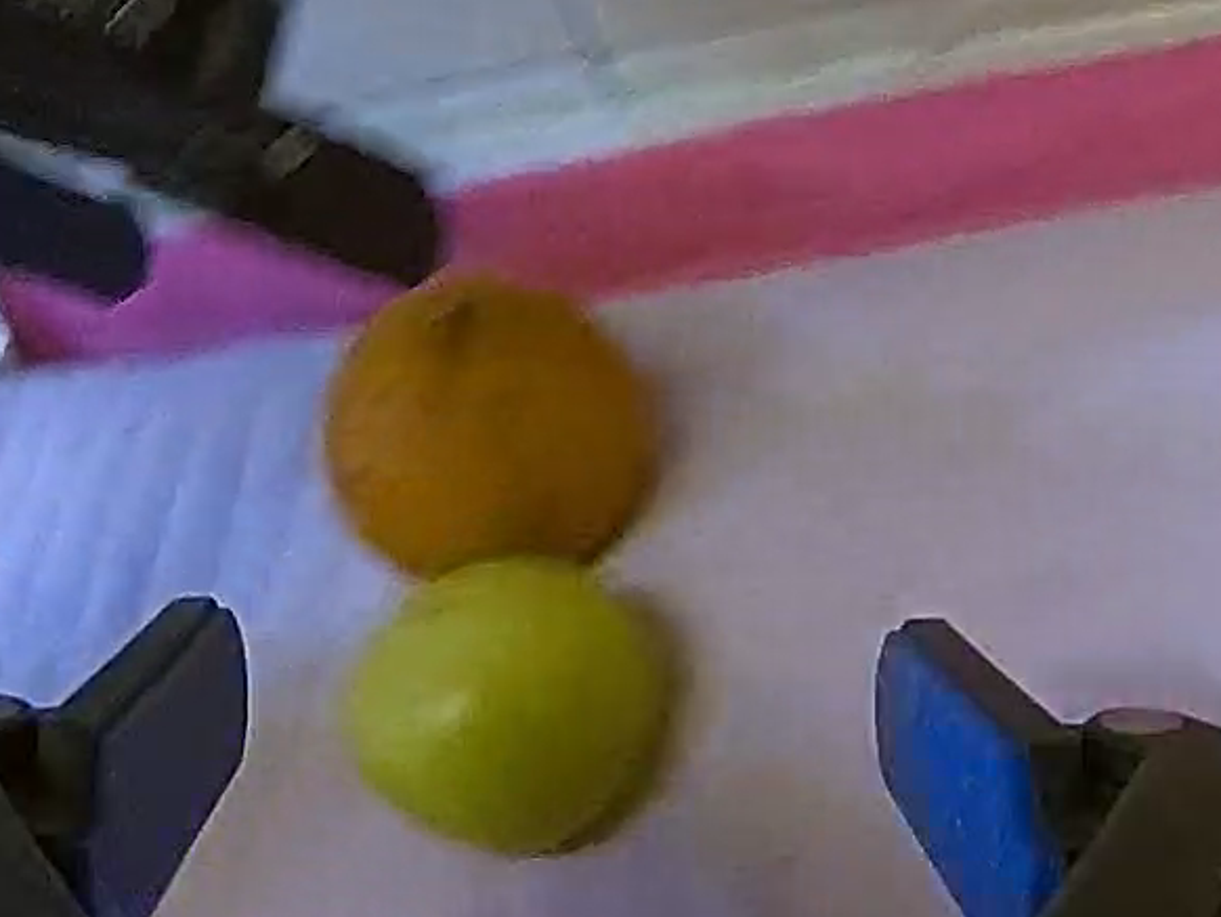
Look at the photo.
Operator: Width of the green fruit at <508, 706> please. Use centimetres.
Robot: 4.8 cm
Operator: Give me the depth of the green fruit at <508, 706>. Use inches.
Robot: 9.1 in
